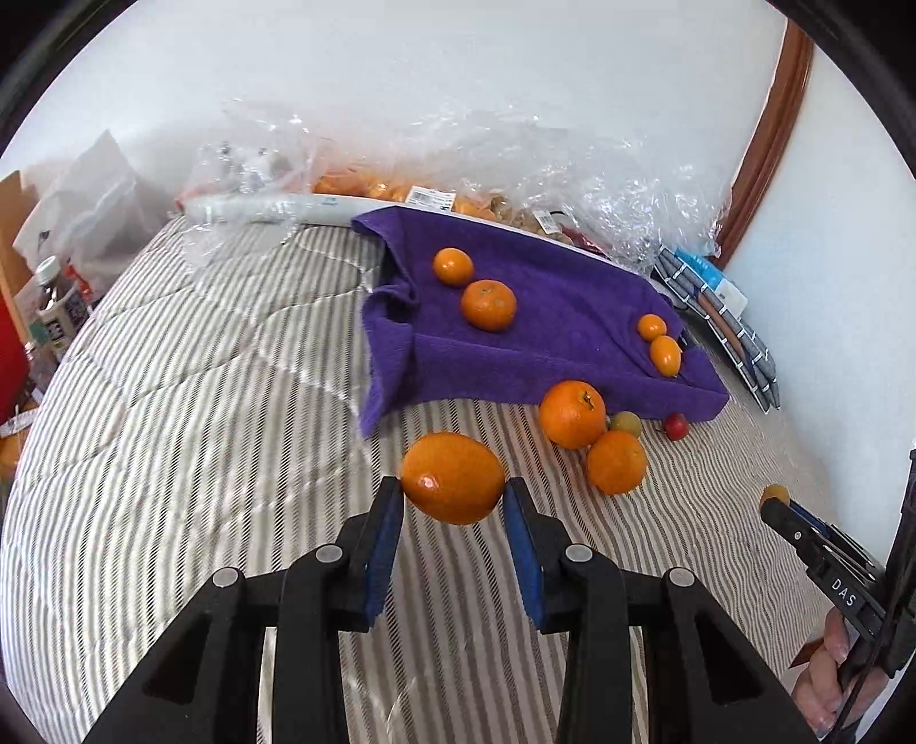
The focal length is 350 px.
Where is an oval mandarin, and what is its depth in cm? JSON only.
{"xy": [451, 487], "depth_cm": 10.7}
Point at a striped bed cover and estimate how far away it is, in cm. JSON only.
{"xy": [200, 401], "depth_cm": 16.5}
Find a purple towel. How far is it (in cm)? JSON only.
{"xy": [573, 321], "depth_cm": 31.6}
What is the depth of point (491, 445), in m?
0.203
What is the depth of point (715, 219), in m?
0.319
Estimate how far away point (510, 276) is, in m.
0.337
